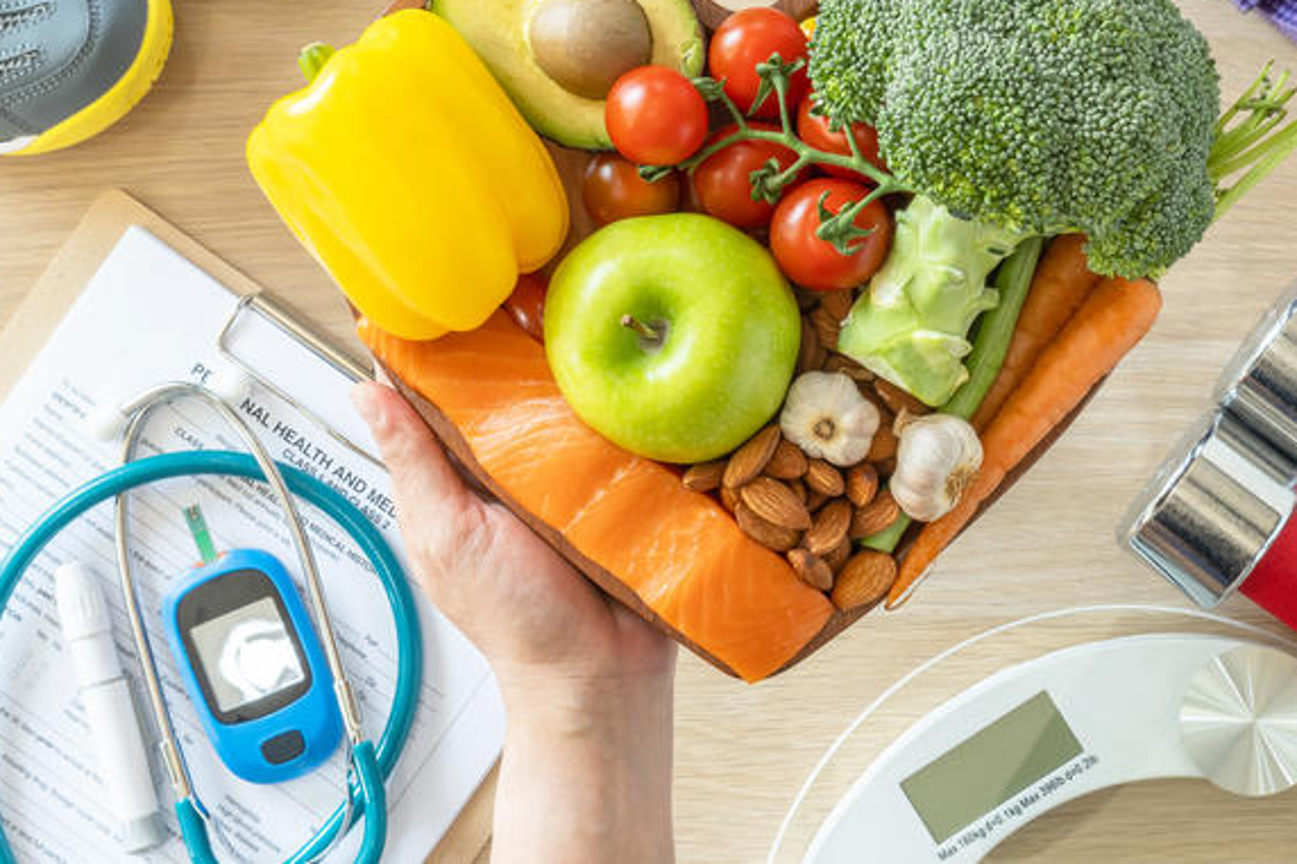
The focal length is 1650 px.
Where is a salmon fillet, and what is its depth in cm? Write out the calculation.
Location: (611, 500)
Edge pixels: (366, 323), (797, 649)
Apparent size = sqrt((797 - 366)^2 + (649 - 323)^2) = 540 px
Actual size ≈ 16.8 cm
Distance from the camera = focal length * actual size / apparent size = 1650 * 16.8 / 540 = 51.3 cm
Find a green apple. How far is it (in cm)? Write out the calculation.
Location: (672, 334)
Edge pixels: (554, 273), (783, 393)
Apparent size = sqrt((783 - 554)^2 + (393 - 273)^2) = 259 px
Actual size ≈ 7.9 cm
Distance from the camera = focal length * actual size / apparent size = 1650 * 7.9 / 259 = 50.3 cm
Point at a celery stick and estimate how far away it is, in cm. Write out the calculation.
Location: (996, 329)
Edge pixels: (962, 418), (1035, 236)
Apparent size = sqrt((1035 - 962)^2 + (418 - 236)^2) = 196 px
Actual size ≈ 6.1 cm
Distance from the camera = focal length * actual size / apparent size = 1650 * 6.1 / 196 = 51.4 cm
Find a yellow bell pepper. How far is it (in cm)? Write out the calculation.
Location: (411, 178)
Edge pixels: (327, 60), (502, 300)
Apparent size = sqrt((502 - 327)^2 + (300 - 60)^2) = 297 px
Actual size ≈ 9.0 cm
Distance from the camera = focal length * actual size / apparent size = 1650 * 9.0 / 297 = 50.0 cm
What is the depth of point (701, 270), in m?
0.500
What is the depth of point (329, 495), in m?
0.587
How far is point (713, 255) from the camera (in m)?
0.502
